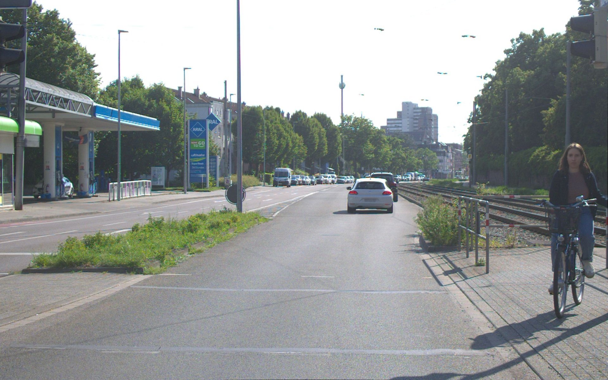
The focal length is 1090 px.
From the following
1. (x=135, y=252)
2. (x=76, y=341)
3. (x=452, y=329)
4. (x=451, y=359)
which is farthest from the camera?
(x=135, y=252)

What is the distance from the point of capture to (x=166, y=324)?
35.5 ft

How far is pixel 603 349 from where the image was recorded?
9168 millimetres

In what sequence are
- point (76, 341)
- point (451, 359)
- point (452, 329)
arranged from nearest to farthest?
point (451, 359), point (76, 341), point (452, 329)

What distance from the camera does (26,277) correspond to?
590 inches

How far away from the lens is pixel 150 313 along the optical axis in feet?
38.1

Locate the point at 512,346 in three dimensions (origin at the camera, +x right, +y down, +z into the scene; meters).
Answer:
(1.86, 1.41, 9.61)

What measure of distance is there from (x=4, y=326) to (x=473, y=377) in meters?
4.72

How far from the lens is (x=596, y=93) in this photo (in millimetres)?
78832

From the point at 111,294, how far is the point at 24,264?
4898mm

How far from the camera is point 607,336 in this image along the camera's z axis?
9.80 meters

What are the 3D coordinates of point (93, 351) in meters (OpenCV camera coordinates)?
(-1.77, 1.39, 9.21)

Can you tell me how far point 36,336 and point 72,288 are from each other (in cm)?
372

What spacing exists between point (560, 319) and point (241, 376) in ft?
13.9

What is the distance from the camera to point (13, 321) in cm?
1082

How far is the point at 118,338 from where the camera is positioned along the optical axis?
988 cm

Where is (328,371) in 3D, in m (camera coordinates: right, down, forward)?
(0.20, 1.42, 8.33)

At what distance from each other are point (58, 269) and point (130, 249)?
167 cm

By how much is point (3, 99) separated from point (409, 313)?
4125cm

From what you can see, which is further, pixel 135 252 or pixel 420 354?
pixel 135 252

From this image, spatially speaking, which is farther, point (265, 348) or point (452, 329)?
point (452, 329)

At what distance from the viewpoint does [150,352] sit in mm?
9090

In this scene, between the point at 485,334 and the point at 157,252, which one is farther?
the point at 157,252
